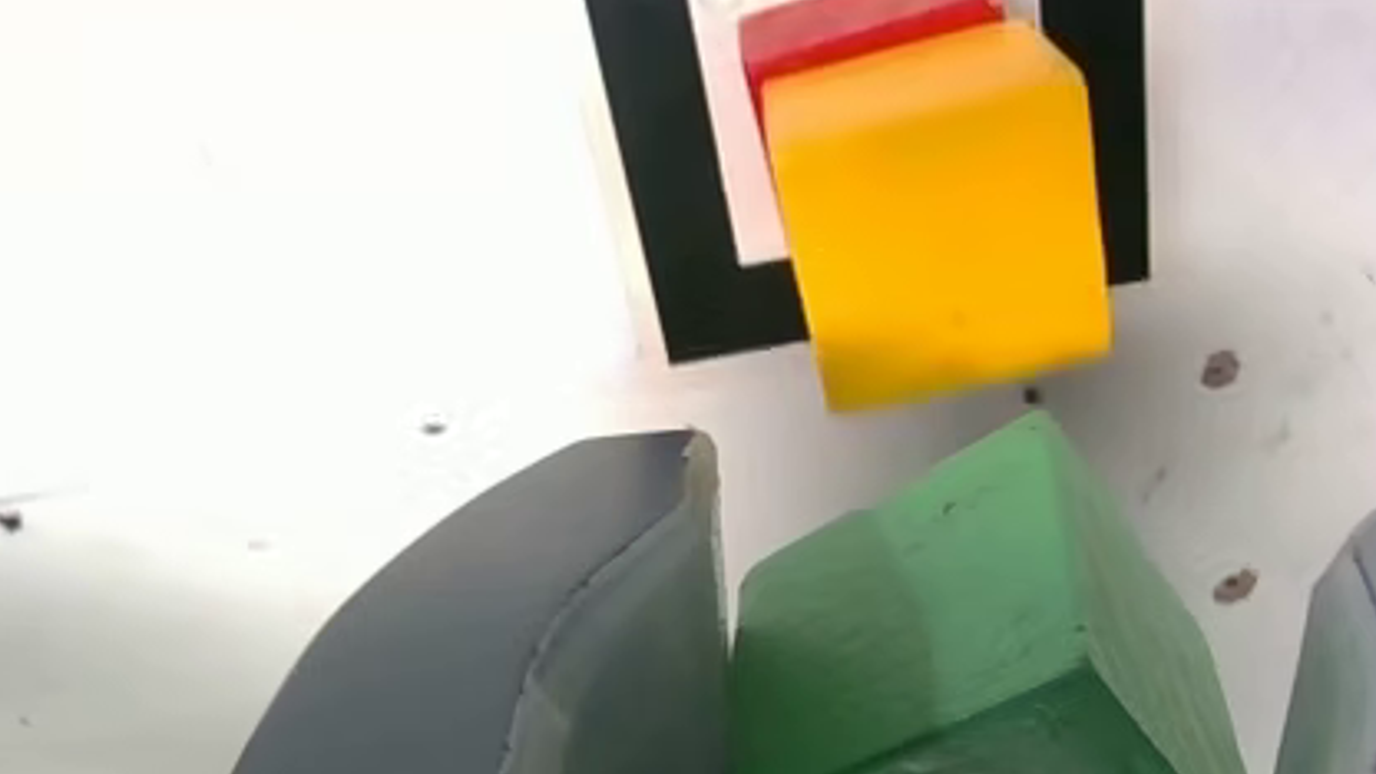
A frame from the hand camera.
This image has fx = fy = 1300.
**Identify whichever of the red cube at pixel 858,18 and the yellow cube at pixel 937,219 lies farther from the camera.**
The red cube.

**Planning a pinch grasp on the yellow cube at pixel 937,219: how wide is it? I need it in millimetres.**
Around 39 mm.

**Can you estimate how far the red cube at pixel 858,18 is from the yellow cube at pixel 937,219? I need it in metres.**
Around 0.055 m.

